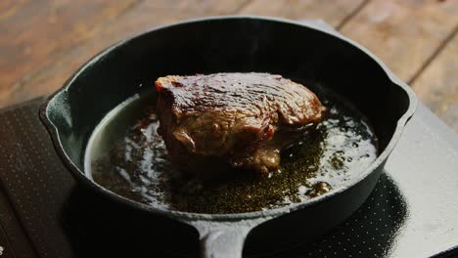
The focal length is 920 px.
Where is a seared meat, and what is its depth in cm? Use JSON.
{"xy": [233, 118], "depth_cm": 69.0}
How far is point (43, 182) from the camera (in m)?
0.731
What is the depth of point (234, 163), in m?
0.701
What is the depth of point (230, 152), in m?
0.696
